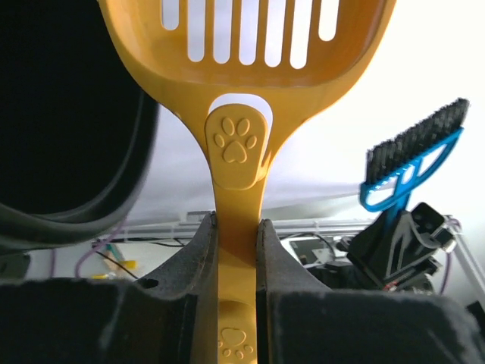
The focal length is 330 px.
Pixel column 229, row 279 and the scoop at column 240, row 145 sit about 6.3cm from each other.
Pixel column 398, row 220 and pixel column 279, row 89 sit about 24.0cm from each other.
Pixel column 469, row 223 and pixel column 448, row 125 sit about 103.0cm from each other.
